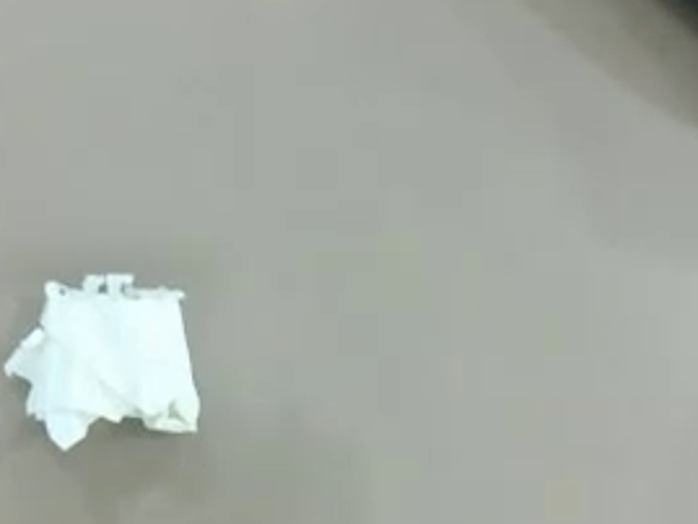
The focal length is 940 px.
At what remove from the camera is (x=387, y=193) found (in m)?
0.371

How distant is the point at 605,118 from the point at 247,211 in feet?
0.536

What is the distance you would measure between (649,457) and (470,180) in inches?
5.46

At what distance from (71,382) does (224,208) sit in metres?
0.089

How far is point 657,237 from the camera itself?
0.398 meters

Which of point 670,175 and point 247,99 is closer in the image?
point 247,99

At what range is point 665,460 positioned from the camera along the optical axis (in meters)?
0.383

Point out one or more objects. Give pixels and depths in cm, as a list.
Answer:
- paper ball (105, 361): 31.3 cm

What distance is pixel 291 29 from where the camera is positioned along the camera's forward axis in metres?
0.372

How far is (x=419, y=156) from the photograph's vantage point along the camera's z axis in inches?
14.82

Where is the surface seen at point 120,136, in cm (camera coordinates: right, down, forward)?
(-8.6, -4.8, 34.9)

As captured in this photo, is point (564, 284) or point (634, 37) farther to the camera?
point (634, 37)

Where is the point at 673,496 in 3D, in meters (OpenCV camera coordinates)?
(0.141, 0.098, 0.381)

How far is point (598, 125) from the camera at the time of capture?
15.73 inches

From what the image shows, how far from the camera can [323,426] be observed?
13.76 inches

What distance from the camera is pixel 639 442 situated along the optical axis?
381 millimetres

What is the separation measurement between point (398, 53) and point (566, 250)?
10.6cm

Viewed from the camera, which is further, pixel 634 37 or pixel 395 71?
pixel 634 37
